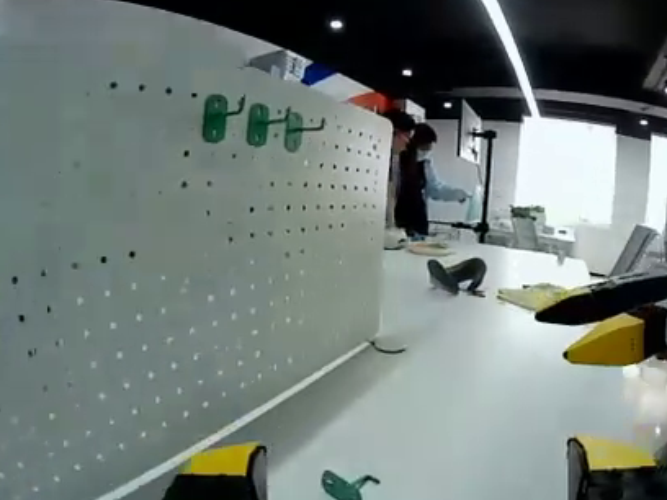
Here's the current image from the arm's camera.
real distance the table near column 442, row 391 to the loose green hook near column 347, row 487 - 225 mm
the white pegboard near column 157, row 309 range from camera - 262 mm
the white pegboard near column 157, row 309 to point column 201, row 412 dist - 116 mm
